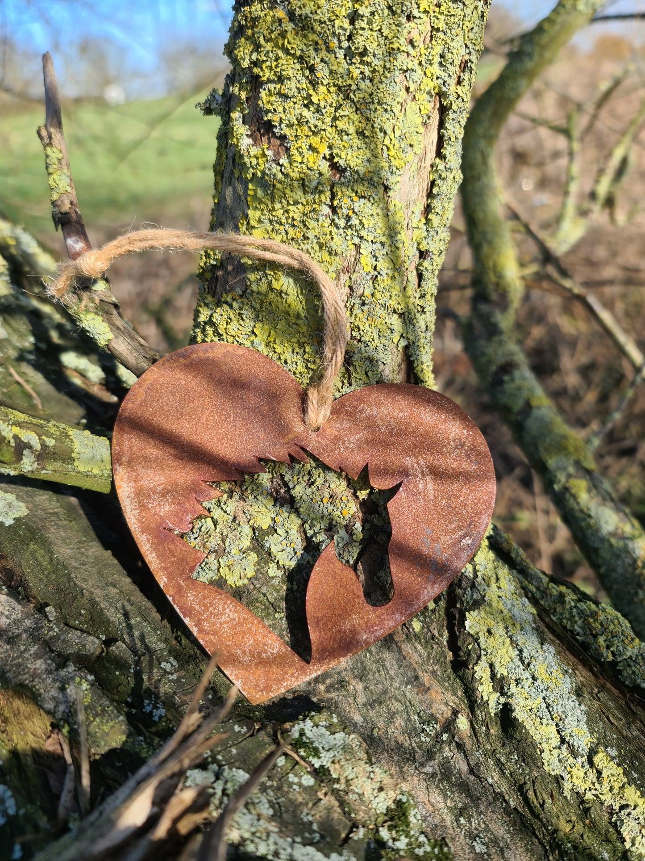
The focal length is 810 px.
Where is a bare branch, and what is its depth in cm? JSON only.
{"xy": [76, 244], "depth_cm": 21.9}
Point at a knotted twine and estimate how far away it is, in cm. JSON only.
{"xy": [240, 249], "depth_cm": 20.6}
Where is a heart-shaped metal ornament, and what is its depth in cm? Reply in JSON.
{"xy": [268, 424], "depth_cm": 22.2}
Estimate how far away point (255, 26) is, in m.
0.202
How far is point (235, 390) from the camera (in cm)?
22.2
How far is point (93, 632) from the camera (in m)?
0.213
